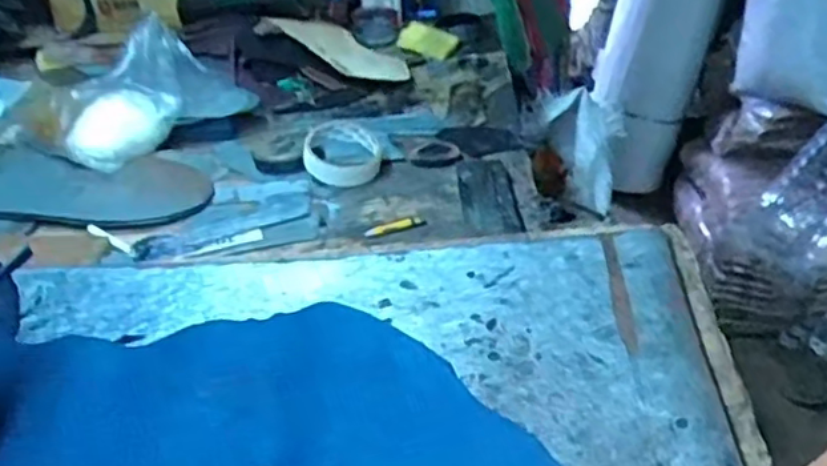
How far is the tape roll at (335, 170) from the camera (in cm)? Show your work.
Edge pixels: (302, 154), (383, 154)
Physical size: about 9.1 cm
Apparent size = 383 - 302 = 81 px
Focal length: about 780 px
Distance = focal length * physical size / apparent size = 780 * 9.1 / 81 = 87.6 cm
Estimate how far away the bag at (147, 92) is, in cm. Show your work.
Edge pixels: (69, 159), (186, 46)
Physical size: about 20.3 cm
Apparent size = sqrt((186 - 69)^2 + (159 - 46)^2) = 163 px
Distance = focal length * physical size / apparent size = 780 * 20.3 / 163 = 97.1 cm
